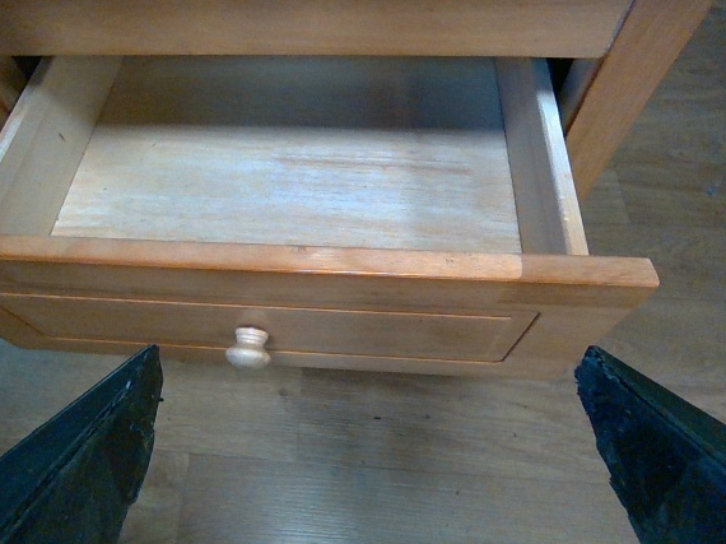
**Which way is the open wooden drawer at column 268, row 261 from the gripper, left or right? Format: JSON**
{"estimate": "left"}

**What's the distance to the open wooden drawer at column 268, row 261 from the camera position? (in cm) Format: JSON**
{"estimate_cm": 22.2}

